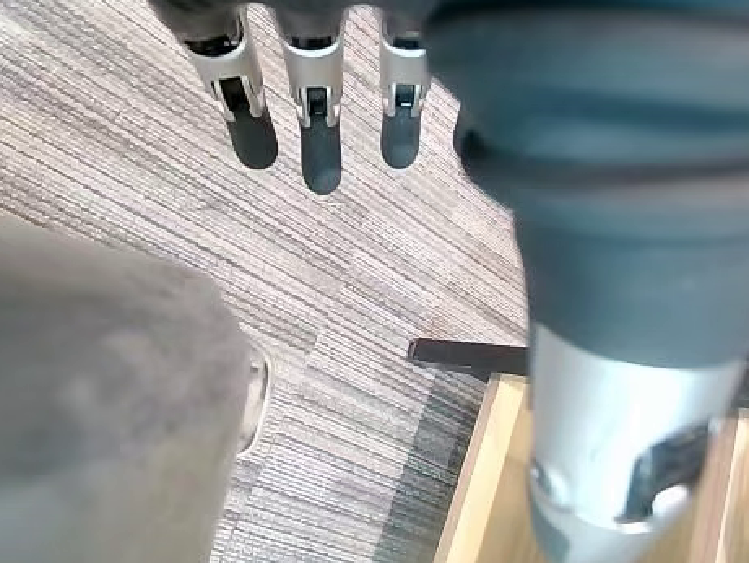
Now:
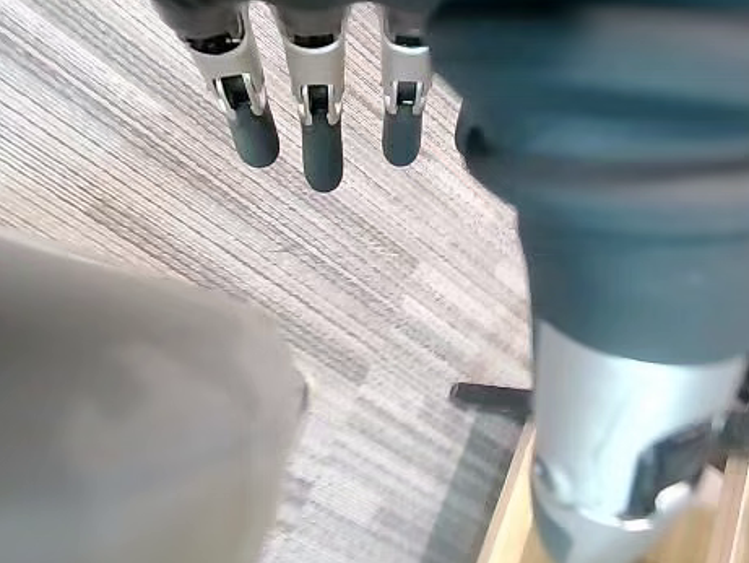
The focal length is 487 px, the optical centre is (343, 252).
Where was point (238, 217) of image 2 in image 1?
[145, 169]
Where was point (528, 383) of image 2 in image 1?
[492, 335]
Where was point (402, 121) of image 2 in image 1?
on the gripper
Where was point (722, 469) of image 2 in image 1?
hidden
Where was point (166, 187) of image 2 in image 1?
[48, 137]
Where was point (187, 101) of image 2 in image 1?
[66, 26]
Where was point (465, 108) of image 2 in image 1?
on the gripper
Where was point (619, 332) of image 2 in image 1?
on the gripper
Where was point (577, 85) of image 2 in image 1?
on the gripper
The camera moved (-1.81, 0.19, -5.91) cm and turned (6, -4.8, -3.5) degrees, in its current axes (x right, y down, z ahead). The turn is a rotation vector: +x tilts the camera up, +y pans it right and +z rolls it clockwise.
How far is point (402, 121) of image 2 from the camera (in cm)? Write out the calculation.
Match in image 1: it moves with the camera, so can't triangulate
Estimated depth ≈ 15.7 cm
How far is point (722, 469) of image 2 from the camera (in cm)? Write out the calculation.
Match in image 1: hidden, so can't triangulate
Estimated depth ≈ 29.3 cm
